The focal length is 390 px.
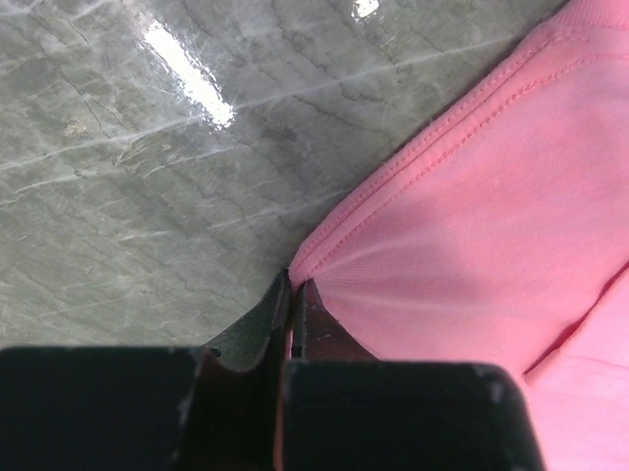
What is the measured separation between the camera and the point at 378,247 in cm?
14.2

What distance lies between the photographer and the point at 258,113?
0.12 meters

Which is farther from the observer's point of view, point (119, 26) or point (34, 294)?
point (34, 294)

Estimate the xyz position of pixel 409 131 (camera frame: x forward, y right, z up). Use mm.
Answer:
(123, 31, 34)

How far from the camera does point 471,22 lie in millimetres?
107

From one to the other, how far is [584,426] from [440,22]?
22.6 cm

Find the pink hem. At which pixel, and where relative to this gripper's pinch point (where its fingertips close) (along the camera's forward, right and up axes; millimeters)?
(413, 167), offset (-23, 39, 41)

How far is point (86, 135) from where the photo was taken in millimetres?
121

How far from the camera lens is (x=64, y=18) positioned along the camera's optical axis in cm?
10.4

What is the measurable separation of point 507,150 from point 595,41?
0.117 feet

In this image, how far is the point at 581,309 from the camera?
0.16 metres

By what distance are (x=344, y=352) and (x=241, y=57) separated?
0.284ft

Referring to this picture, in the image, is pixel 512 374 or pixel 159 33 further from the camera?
pixel 512 374

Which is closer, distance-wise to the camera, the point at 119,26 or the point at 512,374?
the point at 119,26

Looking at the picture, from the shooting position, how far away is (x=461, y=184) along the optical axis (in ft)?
0.43

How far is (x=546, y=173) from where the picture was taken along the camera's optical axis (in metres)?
0.13

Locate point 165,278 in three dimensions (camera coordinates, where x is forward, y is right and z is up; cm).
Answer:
(15.0, -5.8, -1.6)

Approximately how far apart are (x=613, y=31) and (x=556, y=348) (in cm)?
13.3
